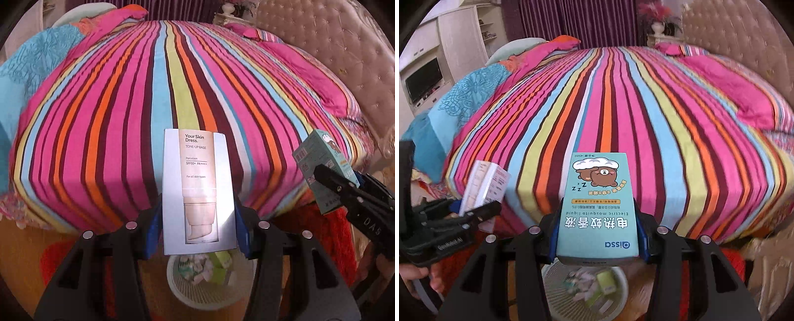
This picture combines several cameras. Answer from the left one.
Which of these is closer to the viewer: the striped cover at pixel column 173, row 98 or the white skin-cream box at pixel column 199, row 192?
The white skin-cream box
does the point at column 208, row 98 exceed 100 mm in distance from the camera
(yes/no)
Yes
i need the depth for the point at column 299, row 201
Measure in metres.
Around 0.347 m
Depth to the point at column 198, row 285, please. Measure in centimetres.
Around 39.5 cm
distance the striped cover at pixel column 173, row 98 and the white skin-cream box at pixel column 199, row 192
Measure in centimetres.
Around 19.6 cm
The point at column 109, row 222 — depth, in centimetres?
Around 22.1 cm
